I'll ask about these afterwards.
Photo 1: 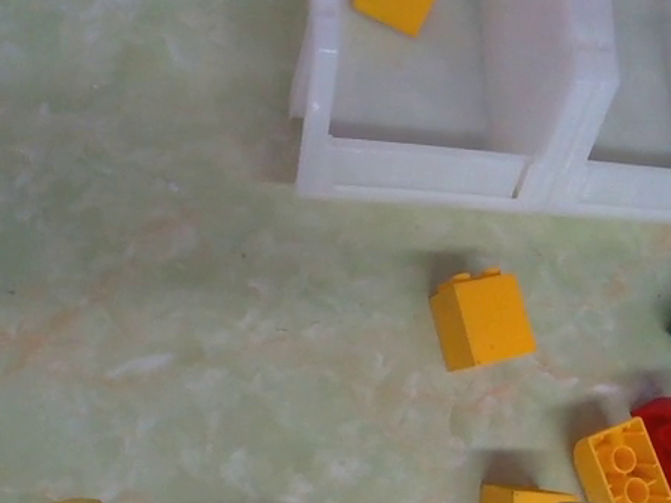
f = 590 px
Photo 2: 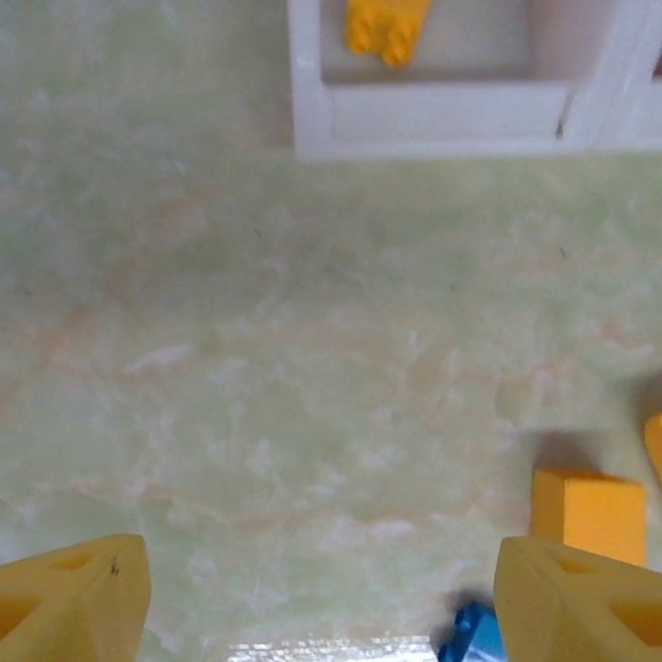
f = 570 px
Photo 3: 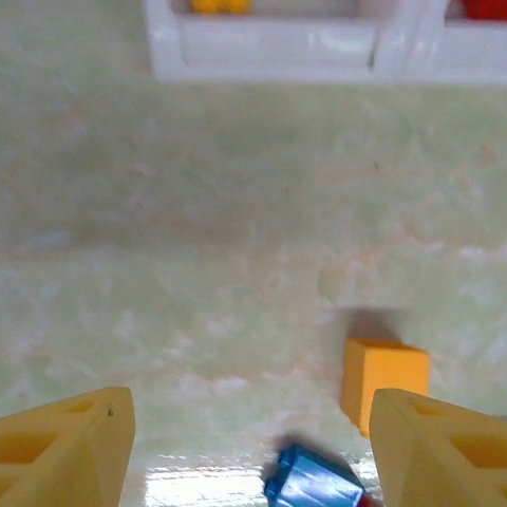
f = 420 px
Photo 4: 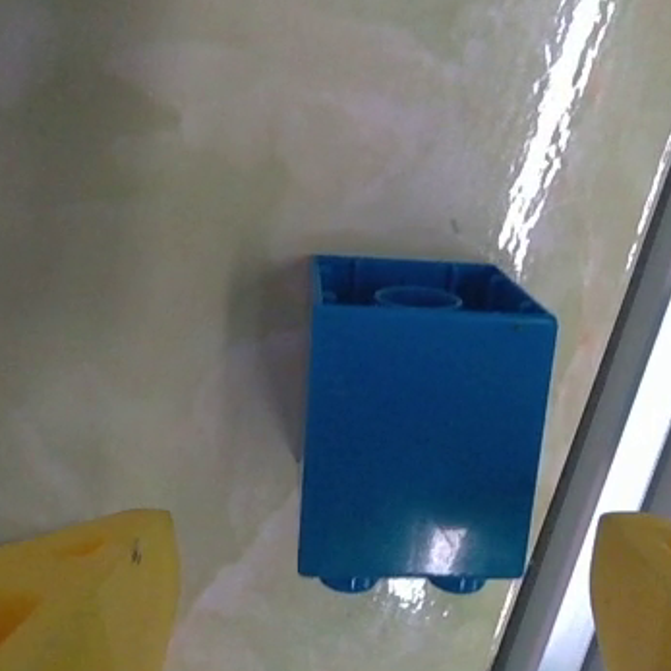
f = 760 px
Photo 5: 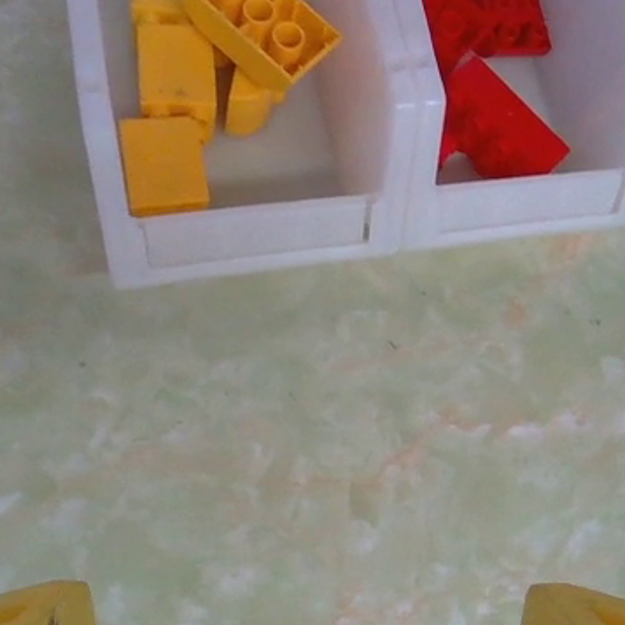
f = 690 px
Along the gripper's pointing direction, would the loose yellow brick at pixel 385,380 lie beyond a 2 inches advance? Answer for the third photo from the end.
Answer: Yes
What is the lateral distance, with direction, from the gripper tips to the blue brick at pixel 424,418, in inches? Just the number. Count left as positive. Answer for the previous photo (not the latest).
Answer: -0.2
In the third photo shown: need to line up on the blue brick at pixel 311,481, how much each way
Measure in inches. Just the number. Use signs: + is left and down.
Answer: -1.2, 5.0
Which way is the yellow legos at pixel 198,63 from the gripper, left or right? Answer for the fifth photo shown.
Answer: left
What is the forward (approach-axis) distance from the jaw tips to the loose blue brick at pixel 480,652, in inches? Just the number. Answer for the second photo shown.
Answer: 2.8
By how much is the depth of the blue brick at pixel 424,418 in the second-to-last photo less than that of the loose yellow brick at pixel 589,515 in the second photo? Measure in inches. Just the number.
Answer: 4.6
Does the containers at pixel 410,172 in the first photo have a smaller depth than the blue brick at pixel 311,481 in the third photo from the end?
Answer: No
